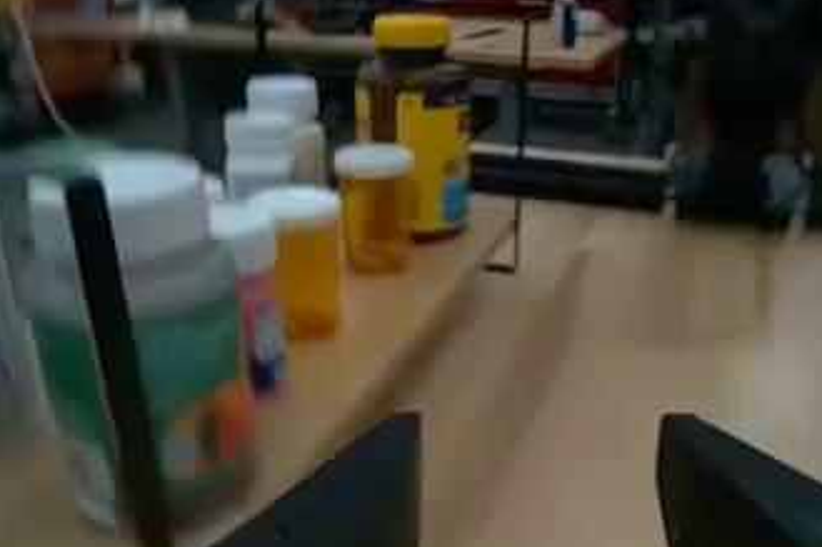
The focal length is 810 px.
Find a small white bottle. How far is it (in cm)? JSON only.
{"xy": [261, 148], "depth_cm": 46.0}
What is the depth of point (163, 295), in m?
0.238
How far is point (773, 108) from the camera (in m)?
0.681
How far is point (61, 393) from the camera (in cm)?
24.9
